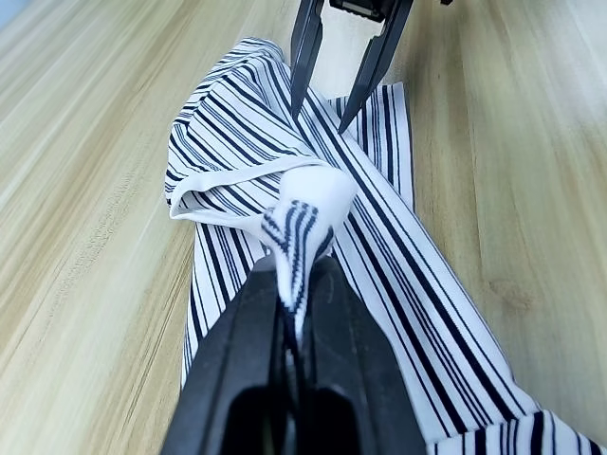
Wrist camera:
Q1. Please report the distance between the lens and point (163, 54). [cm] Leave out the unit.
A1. 37.1

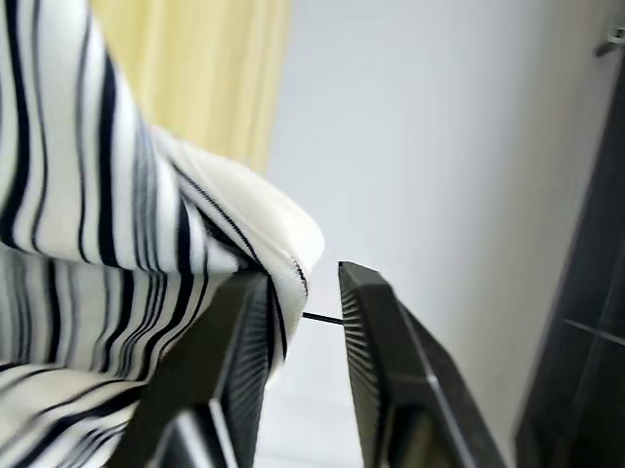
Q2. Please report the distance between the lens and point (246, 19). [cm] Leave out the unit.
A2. 45.4

